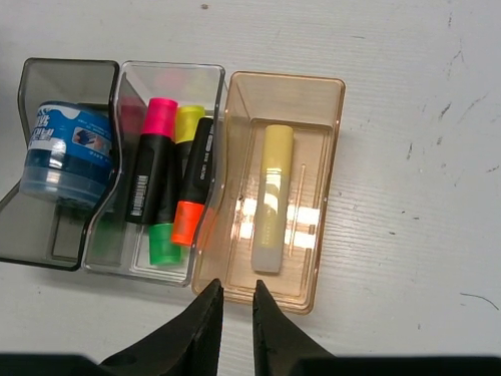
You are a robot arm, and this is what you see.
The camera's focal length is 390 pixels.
gripper opening for the orange-ended highlighter at (196, 183) (cm) ... 2.0
object length the orange-ended highlighter at (196, 183) (cm) ... 10.4
